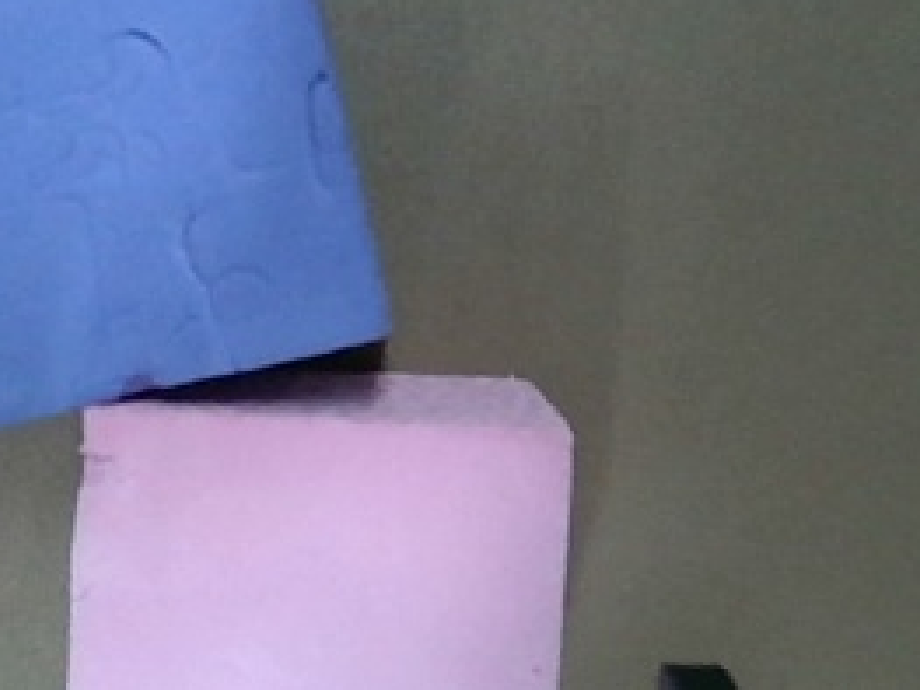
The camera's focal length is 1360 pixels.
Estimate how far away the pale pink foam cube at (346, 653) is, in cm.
16.7
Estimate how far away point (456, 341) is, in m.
0.223
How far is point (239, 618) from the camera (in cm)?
16.6
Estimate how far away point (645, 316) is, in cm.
22.2
